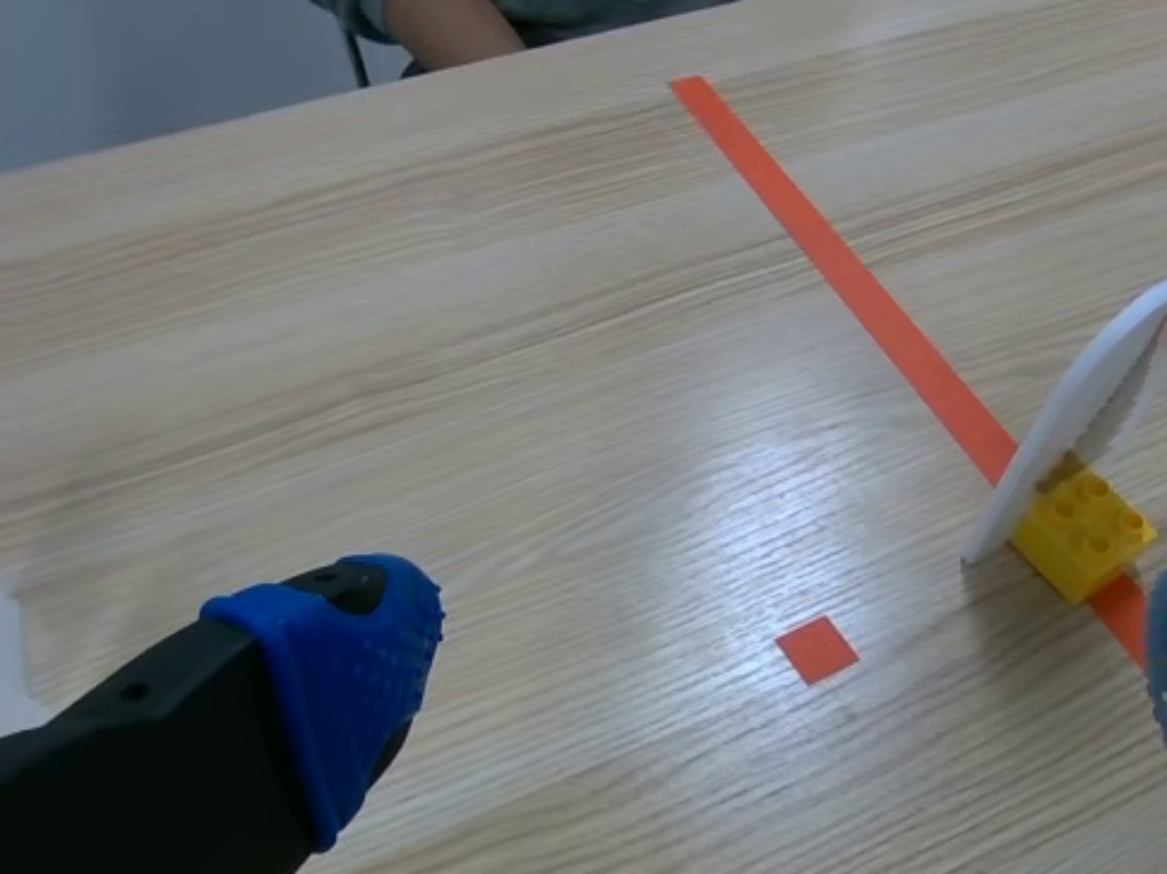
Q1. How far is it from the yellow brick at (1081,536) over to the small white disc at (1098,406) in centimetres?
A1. ~4.6 centimeters

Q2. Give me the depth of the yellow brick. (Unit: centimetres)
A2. ~30.5 centimeters

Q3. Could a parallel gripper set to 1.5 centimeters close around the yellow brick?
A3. nope

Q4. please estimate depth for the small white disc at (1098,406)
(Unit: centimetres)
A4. ~28.0 centimeters

